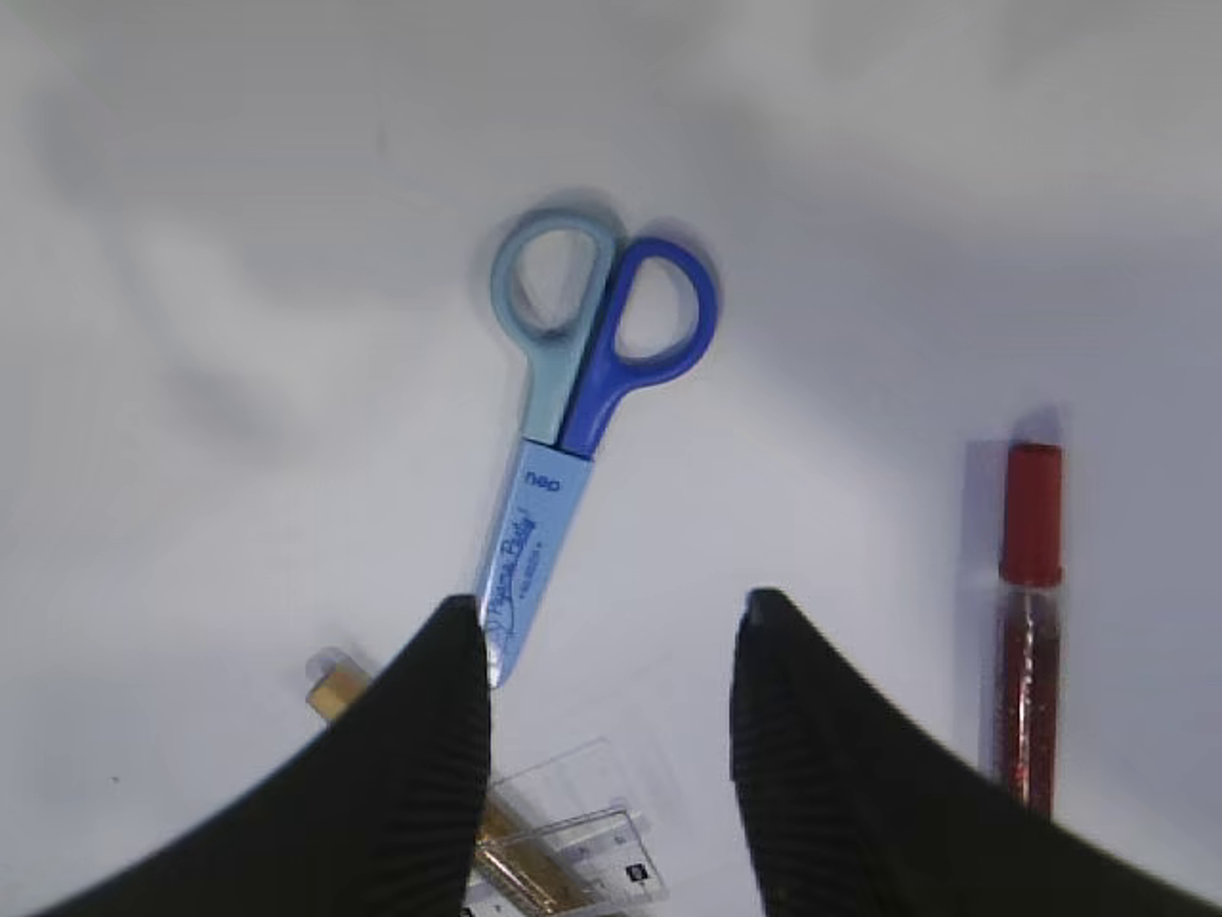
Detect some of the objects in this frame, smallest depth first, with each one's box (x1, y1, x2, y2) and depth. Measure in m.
- blue scissors: [479, 210, 718, 688], 0.219 m
- red marker pen: [997, 443, 1062, 816], 0.220 m

